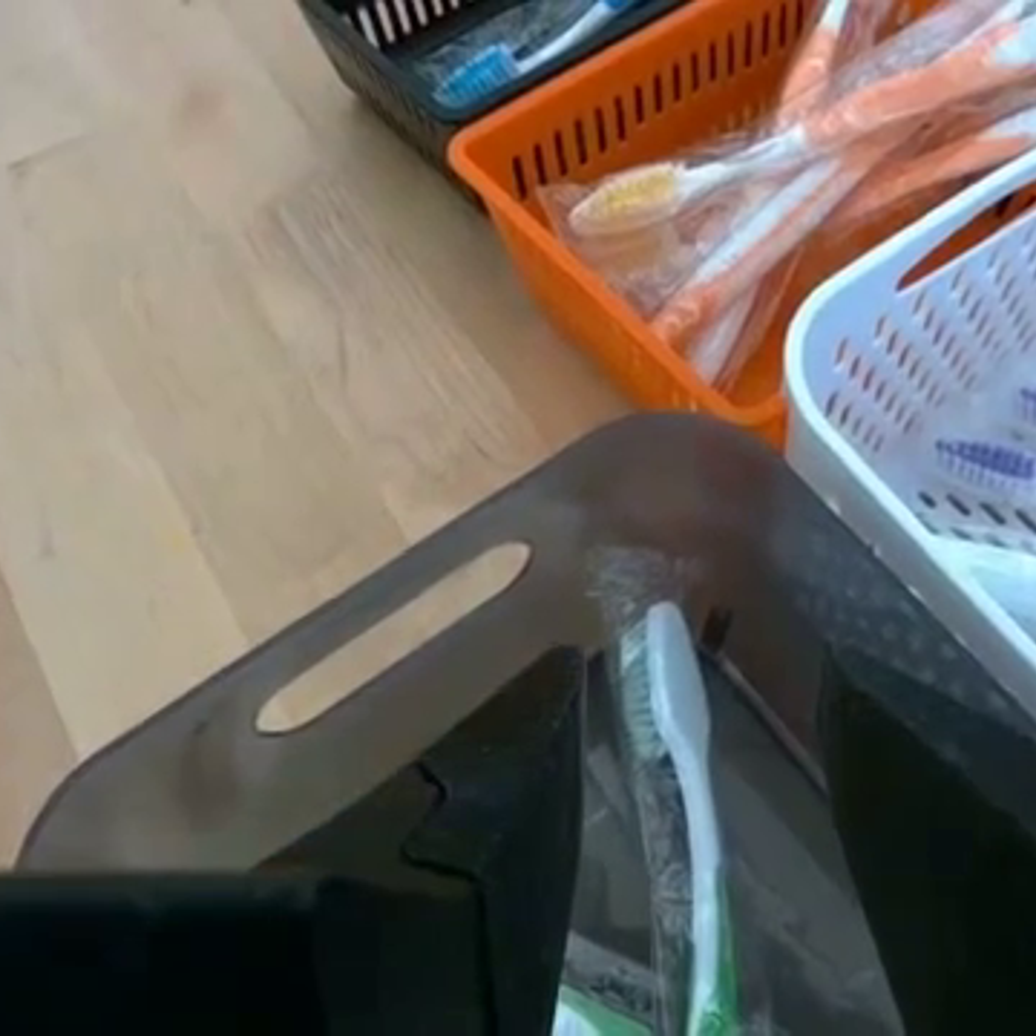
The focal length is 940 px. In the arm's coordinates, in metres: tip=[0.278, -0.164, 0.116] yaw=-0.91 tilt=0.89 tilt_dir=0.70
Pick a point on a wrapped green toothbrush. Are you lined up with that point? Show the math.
Wrapped green toothbrush: pixel (671, 755)
Going straight down, the gripper lands at: (678, 846)
Gap right in the image: about -0.001 m
Gap up in the image: about 0.017 m
Image right, in the arm's axes = (cos(yaw), sin(yaw)) = (cos(-0.91), sin(-0.91)) = (0.614, -0.790)
Image up, in the arm's axes = (-sin(yaw), cos(yaw)) = (0.790, 0.614)
Move = gap right * image right + gap up * image up = -0.001 * (0.614, -0.790) + 0.017 * (0.790, 0.614) = (0.013, 0.011) m
Goal = tip + move = (0.278, -0.164) + (0.013, 0.011) = (0.291, -0.153) m
Distance to move = sqrt(0.013^2 + 0.011^2) = 0.017 m
Lined up (within 0.02 m)? 0.017 < 0.02, so yes
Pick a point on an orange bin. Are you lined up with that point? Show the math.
Orange bin: pixel (634, 234)
Going straight down, the gripper lands at: (678, 846)
Gap right in the image: about -0.007 m
Gap up in the image: about 0.142 m
Image right, in the arm's axes = (cos(yaw), sin(yaw)) = (cos(-0.91), sin(-0.91)) = (0.614, -0.790)
Image up, in the arm's axes = (-sin(yaw), cos(yaw)) = (0.790, 0.614)
Move = gap right * image right + gap up * image up = -0.007 * (0.614, -0.790) + 0.142 * (0.790, 0.614) = (0.108, 0.093) m
Goal = tip + move = (0.278, -0.164) + (0.108, 0.093) = (0.386, -0.071) m
Distance to move = sqrt(0.108^2 + 0.093^2) = 0.143 m
Lined up (within 0.02 m)? 0.143 >= 0.02, so no
